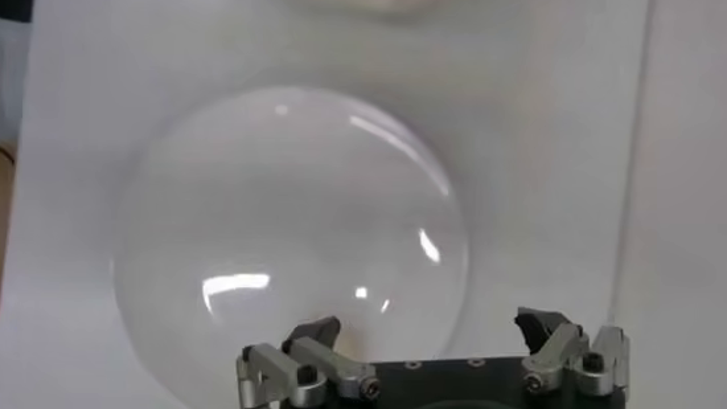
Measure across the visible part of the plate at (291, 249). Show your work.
Physical span ≈ 31.0 cm
Edges: (116, 292), (454, 190)
Span in the image = √((454 - 116)² + (292 - 190)²) = 353 px
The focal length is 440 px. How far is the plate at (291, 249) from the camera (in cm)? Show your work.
Depth = focal length · physical span / span in the image = 440 · 31.0 / 353 = 38.6 cm
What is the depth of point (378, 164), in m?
0.411
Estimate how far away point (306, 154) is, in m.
0.395
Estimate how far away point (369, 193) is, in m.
0.410
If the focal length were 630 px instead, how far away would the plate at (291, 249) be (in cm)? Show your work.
Depth = focal length · physical span / span in the image = 630 · 31.0 / 353 = 55.3 cm
